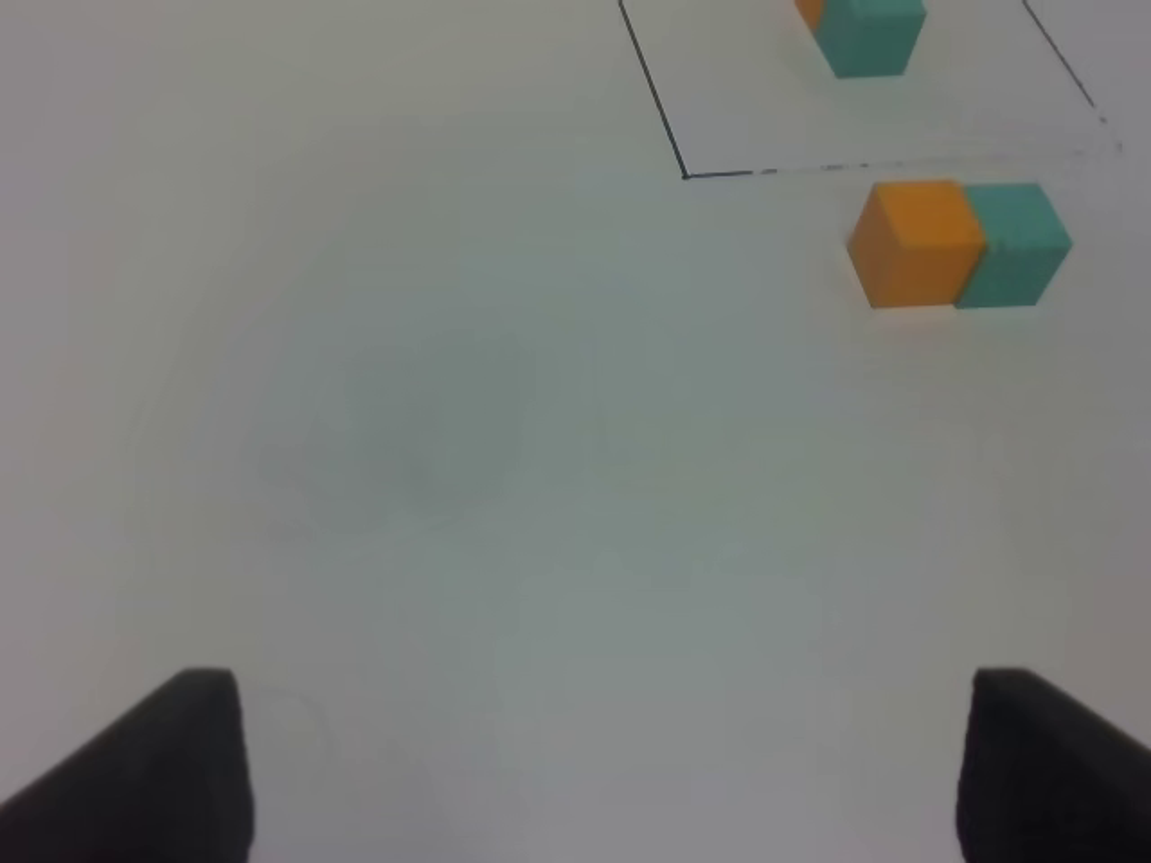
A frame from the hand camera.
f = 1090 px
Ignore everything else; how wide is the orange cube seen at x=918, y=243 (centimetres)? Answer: 6.2 centimetres
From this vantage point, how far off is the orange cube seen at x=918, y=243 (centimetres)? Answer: 46.7 centimetres
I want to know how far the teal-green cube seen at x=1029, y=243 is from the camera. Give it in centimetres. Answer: 46.7 centimetres
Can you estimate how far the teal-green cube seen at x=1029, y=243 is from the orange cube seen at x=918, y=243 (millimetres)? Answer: 47 millimetres
